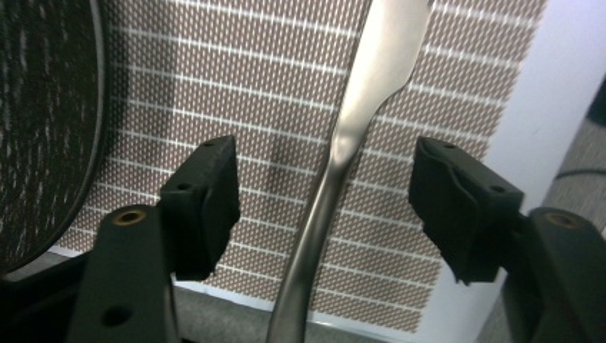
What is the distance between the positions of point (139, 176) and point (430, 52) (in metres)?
0.123

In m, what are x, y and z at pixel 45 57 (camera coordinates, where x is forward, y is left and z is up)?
(0.105, 0.088, 0.039)

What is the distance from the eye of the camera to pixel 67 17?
98 millimetres

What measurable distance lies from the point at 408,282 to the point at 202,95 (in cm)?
11.4

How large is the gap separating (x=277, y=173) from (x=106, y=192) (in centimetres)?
7.7

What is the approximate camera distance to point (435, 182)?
0.283 ft

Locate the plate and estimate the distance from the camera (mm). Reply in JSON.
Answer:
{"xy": [43, 129], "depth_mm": 112}

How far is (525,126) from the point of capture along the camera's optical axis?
108 millimetres

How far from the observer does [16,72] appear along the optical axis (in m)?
0.111

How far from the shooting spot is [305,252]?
0.423 feet

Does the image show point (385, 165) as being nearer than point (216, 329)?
Yes

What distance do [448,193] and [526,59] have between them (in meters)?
0.060

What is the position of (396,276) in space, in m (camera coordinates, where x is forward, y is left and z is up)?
(0.133, -0.040, -0.045)

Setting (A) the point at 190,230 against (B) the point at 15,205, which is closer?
(A) the point at 190,230

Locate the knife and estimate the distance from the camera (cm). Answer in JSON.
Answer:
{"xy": [358, 107], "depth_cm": 11.2}

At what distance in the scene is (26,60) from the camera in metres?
0.108

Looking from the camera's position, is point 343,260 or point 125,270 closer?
point 125,270

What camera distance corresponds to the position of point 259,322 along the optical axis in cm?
14.7

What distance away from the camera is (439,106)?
109 mm
